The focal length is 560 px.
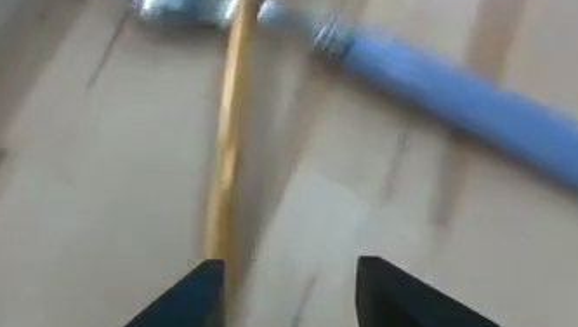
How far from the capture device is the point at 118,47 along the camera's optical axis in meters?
0.145

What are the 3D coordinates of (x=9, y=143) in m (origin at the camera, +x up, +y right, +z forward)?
(0.005, -0.068, 0.132)

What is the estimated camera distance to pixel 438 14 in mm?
166

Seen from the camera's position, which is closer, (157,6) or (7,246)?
(7,246)

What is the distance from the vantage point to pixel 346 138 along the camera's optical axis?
0.486 feet

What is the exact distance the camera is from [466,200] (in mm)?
148

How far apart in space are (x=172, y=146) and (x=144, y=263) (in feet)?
0.097

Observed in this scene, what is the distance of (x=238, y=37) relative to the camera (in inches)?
5.74

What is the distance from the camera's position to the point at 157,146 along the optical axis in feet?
0.454

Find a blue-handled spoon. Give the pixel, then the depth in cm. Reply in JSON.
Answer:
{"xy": [452, 86], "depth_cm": 15.3}

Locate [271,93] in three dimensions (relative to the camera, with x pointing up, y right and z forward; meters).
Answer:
(0.018, -0.005, 0.149)

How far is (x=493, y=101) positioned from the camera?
0.503 ft

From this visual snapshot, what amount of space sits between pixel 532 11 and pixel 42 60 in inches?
5.48

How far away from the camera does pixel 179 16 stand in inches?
5.81

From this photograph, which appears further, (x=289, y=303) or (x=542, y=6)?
(x=542, y=6)

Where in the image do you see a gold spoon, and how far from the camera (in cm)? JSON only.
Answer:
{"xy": [229, 96], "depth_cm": 14.2}

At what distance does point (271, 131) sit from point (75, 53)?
0.179 feet

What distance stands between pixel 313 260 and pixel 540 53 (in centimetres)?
9.2
